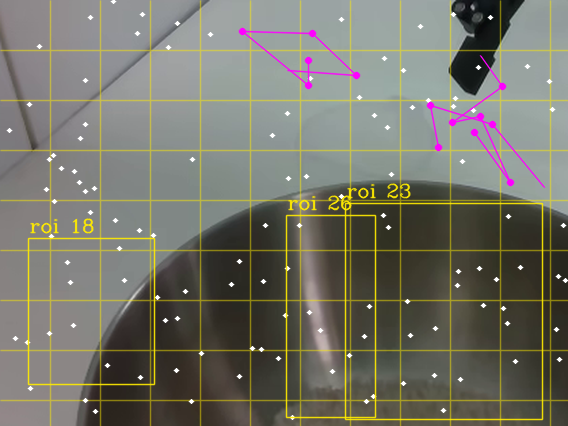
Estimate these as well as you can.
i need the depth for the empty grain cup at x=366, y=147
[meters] Somewhere near 0.55 meters.
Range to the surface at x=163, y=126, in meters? Depth: 0.58 meters.
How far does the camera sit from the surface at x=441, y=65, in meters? It's about 0.63 meters away.
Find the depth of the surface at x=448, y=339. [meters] 0.39 meters from the camera.
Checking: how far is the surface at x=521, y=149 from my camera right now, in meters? I'd estimate 0.53 meters.
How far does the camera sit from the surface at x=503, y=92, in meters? About 0.59 meters.
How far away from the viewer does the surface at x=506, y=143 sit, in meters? 0.54 meters from the camera.
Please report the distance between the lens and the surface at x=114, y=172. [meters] That's 0.54 meters.
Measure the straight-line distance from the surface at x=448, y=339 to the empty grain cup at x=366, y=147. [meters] About 0.19 meters apart.
